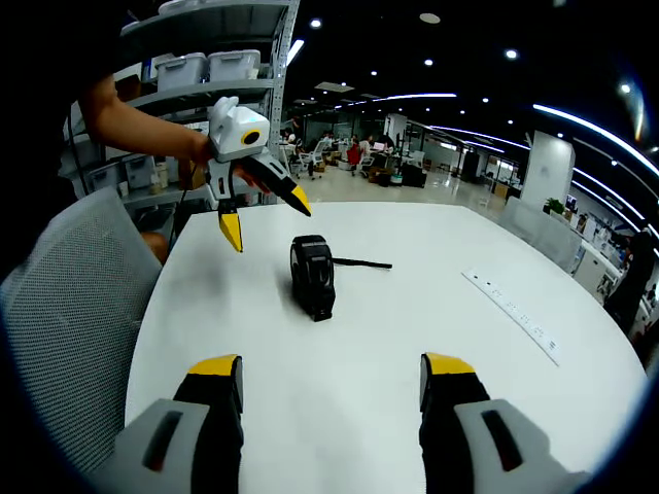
What's the depth of the spot at x=369, y=182 in this frame? -> 168 inches
depth from camera for the spot at x=508, y=334 -> 10 inches
Which is the more faraway one, the spot at x=287, y=340 or the spot at x=462, y=238? -> the spot at x=462, y=238
Work out whether the spot at x=334, y=250 or the spot at x=241, y=144 is the more distant one. -> the spot at x=334, y=250
